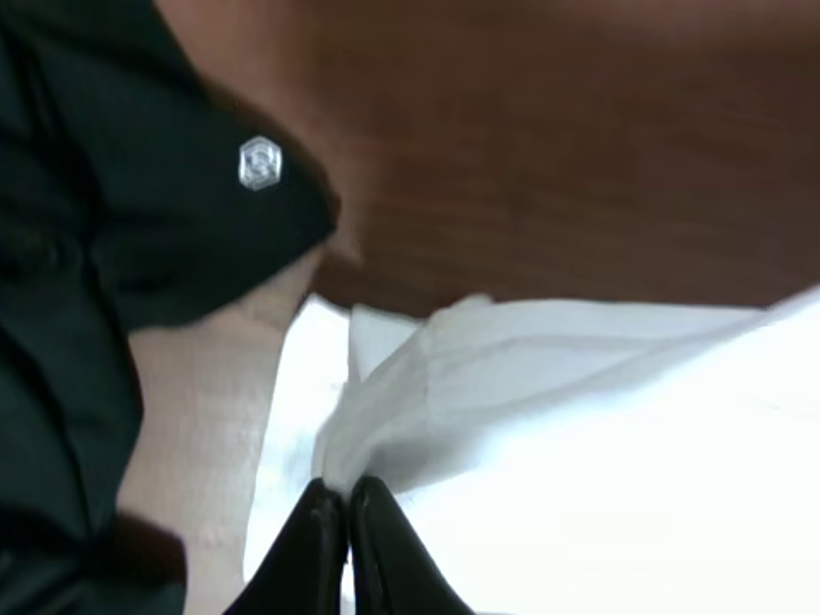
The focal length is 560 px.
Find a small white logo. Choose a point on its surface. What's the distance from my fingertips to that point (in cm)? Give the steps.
Where the fingertips would meet: pixel (341, 505), depth ~ 9.5 cm
Small white logo: pixel (262, 154), depth ~ 22.3 cm
Forward = object depth - fingertip depth = 22.3 - 9.5 = 12.8 cm
Right of the fingertips ~ -3.3 cm
Down from the fingertips ~ -9.5 cm
Total distance = sqrt(forward**2 + right**2 + down**2) = sqrt(12.8**2 + (-3.3)**2 + (-9.5)**2) = 16.3 cm
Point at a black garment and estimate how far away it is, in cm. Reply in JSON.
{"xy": [29, 216], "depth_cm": 20.6}
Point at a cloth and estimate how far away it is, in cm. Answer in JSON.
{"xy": [626, 451], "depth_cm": 19.3}
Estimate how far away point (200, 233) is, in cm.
23.4
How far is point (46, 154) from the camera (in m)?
0.218
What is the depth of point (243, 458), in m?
0.265
